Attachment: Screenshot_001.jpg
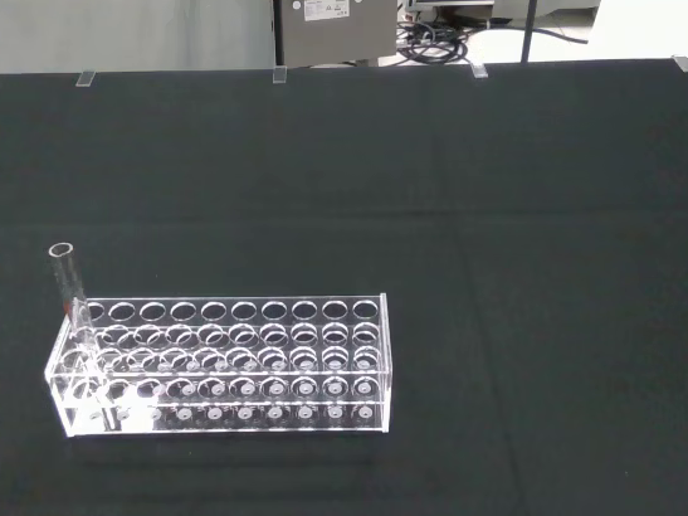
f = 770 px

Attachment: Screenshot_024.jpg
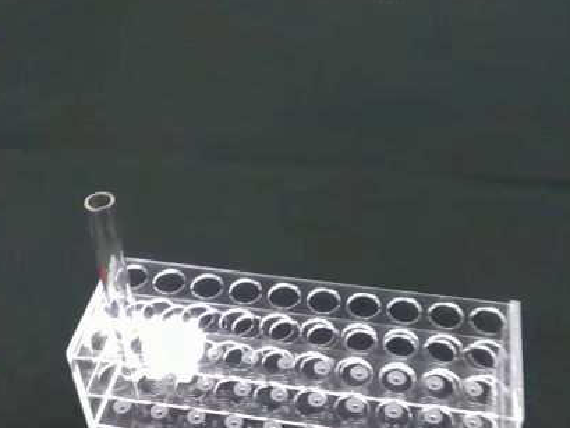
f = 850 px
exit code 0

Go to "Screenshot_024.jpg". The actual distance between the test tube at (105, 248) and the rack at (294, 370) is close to 138 millimetres.
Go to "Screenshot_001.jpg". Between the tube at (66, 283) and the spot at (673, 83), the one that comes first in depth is the tube at (66, 283).
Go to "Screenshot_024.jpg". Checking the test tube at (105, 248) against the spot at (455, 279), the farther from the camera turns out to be the spot at (455, 279).
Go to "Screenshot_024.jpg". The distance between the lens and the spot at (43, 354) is 566 millimetres.
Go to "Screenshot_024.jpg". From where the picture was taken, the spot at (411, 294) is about 523 millimetres away.
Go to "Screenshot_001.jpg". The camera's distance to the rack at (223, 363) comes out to 614 millimetres.
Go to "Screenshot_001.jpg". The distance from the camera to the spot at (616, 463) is 584 millimetres.
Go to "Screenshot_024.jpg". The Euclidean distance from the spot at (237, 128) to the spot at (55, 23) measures 271 millimetres.
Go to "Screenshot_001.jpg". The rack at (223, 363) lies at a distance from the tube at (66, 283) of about 140 millimetres.
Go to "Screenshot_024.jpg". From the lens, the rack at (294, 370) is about 515 millimetres away.
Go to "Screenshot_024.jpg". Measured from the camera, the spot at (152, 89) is 793 millimetres away.
